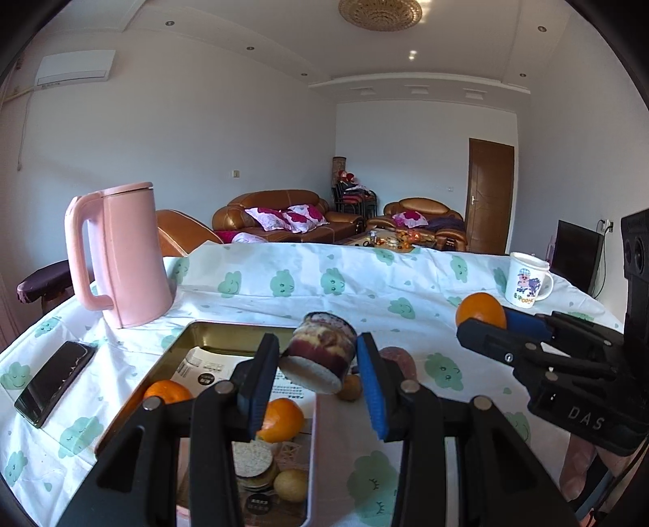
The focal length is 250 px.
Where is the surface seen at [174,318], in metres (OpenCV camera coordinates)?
(-0.213, 0.061, 0.323)

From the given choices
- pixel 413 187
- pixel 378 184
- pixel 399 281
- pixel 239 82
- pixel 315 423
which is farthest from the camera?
pixel 378 184

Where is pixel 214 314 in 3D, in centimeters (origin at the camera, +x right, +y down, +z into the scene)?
(-14.9, 5.4, 33.4)

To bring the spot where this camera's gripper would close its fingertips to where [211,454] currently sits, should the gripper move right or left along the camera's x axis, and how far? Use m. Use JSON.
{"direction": "left", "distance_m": 0.027}

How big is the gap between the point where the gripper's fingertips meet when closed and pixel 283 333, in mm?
131

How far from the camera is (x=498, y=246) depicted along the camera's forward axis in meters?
3.51

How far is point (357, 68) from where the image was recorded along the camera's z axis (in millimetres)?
2698

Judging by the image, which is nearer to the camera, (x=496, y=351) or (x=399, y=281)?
(x=496, y=351)

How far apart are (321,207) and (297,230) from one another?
1.27m

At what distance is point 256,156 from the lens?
2.90 meters

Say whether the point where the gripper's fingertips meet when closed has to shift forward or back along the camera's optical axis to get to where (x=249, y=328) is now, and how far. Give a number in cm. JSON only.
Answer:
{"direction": "forward", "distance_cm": 12.5}

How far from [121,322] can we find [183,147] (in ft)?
8.15

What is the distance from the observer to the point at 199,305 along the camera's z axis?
355mm

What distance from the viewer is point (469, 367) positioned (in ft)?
0.80

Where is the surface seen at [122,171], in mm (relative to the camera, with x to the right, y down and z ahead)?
(-1748, -947, 1552)

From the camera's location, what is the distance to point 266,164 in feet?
10.14

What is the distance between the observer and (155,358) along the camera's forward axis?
9.51 inches

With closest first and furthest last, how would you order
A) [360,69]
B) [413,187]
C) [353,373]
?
[353,373] → [360,69] → [413,187]

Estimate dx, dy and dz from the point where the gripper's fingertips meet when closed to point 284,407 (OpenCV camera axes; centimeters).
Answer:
(-2.5, 6.3, 3.7)

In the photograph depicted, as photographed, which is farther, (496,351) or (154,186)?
(154,186)

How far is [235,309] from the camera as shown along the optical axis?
352mm

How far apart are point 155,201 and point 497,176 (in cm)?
493.4

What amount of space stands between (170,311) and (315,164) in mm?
4200

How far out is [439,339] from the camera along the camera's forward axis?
30.5cm

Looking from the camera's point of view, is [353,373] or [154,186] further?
[154,186]

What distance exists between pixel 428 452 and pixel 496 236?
15.432ft

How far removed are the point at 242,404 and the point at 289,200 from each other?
132.58 inches
